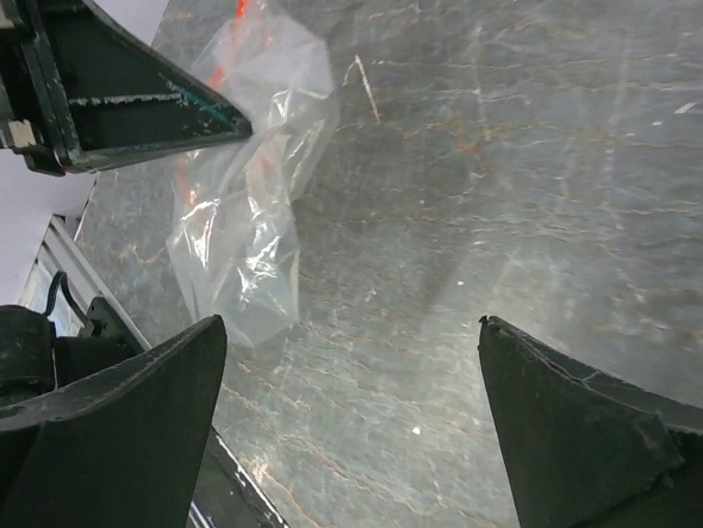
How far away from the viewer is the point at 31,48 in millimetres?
183

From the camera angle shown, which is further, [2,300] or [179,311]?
[2,300]

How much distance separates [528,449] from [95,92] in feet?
0.70

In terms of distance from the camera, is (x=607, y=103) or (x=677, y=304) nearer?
(x=677, y=304)

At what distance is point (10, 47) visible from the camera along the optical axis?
0.18 metres

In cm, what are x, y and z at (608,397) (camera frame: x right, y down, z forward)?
(4.7, 2.4, 8.4)

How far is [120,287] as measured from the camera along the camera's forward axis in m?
0.53

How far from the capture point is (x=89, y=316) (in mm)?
546

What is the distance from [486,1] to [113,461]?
1.104 ft

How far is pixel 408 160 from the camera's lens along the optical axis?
0.33 meters

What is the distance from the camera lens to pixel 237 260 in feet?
1.37

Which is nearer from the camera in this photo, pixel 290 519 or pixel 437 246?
pixel 437 246

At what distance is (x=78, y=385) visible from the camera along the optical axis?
0.302 ft

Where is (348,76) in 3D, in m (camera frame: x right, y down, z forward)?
(-0.002, -0.149, 0.372)

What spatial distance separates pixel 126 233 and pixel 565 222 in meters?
0.48

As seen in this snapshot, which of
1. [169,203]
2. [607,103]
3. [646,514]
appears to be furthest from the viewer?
[169,203]

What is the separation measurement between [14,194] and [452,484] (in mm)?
666

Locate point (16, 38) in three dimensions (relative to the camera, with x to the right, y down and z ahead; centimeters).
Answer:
(-13.0, -8.7, 18.1)

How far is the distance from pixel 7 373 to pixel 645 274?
0.45m

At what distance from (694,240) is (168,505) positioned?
0.25 meters

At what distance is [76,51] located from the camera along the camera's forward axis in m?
0.20

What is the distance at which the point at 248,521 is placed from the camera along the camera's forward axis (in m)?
0.36

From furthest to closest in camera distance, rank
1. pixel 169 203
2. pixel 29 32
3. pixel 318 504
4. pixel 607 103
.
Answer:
pixel 169 203 → pixel 318 504 → pixel 607 103 → pixel 29 32
